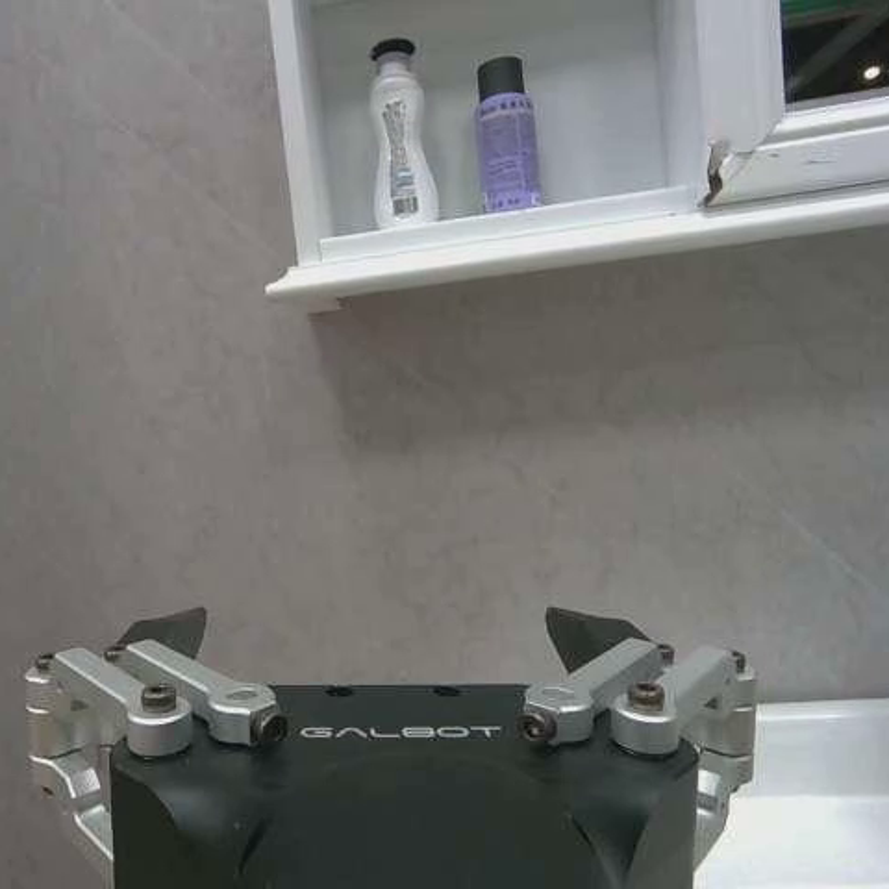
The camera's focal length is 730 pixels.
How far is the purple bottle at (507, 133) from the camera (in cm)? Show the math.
Real size ~ 4.1 cm
Edges: (478, 136), (533, 131)
Size in the image = sqrt((533 - 478)**2 + (136 - 131)**2) = 55 px
Distance = focal length * real size / size in the image = 730 * 4.1 / 55 = 54.4 cm
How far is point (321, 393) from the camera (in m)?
0.65
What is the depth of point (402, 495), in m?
0.65
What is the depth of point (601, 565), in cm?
62.1
